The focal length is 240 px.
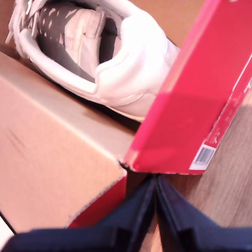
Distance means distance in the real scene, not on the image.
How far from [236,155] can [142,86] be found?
3.64 inches

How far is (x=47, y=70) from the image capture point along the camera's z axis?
0.19 metres

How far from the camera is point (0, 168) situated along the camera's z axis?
244 mm

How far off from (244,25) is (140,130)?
0.266 feet

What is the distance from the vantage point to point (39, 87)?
0.616 feet

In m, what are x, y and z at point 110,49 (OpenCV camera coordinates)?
(-0.015, -0.078, 0.246)

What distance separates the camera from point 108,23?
9.14 inches

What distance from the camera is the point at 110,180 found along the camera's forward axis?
4.46 inches

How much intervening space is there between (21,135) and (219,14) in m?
0.15

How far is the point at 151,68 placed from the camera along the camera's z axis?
6.15 inches

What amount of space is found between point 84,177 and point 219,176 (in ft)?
0.37

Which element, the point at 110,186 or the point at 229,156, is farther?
the point at 229,156

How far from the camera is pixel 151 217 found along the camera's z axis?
110mm

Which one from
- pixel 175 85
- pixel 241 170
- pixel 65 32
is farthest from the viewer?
pixel 65 32

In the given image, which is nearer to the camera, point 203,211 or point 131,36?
point 131,36

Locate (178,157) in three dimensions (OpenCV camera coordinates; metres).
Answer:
(0.030, 0.018, 0.134)

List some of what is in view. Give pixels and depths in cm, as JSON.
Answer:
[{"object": "red shoebox", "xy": [211, 79], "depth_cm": 12.2}]

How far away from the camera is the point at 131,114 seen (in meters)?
0.19
